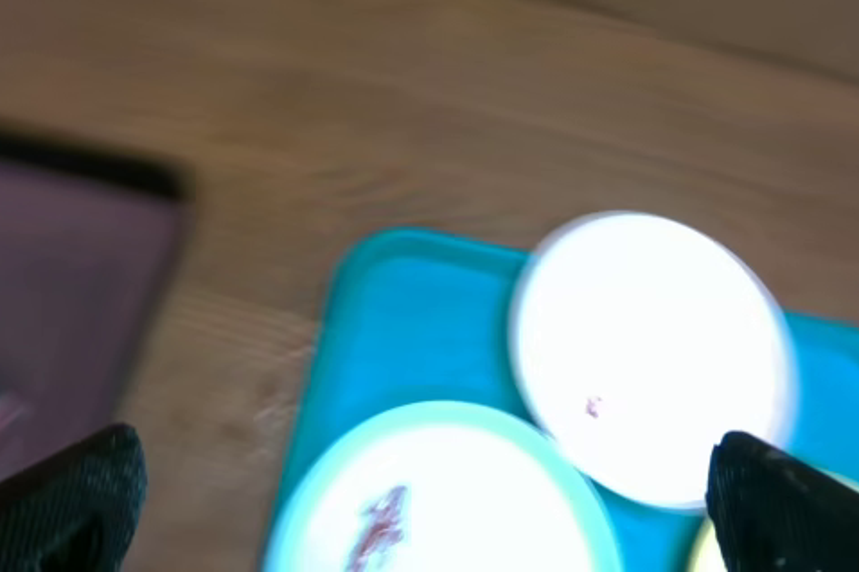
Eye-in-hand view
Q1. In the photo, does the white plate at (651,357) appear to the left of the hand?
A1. No.

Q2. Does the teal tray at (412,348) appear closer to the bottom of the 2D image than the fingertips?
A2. No.

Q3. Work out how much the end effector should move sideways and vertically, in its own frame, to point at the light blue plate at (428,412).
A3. The gripper should go 1 millimeter right and 159 millimeters down.

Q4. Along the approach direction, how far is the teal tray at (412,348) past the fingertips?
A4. Close to 236 millimeters.

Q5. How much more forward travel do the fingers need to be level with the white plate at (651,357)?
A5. Around 248 millimeters forward.

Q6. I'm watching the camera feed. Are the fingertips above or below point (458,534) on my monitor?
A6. In the picture, the fingertips are above point (458,534).

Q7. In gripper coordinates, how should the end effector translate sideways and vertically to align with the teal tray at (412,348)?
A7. The in-plane displacement from the gripper axis to the teal tray at (412,348) amounts to 9 millimeters left and 147 millimeters down.

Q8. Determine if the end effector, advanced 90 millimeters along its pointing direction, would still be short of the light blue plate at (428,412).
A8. Yes.

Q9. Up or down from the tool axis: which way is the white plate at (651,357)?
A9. In the end effector's frame, the vertical direction toward the white plate at (651,357) is down.

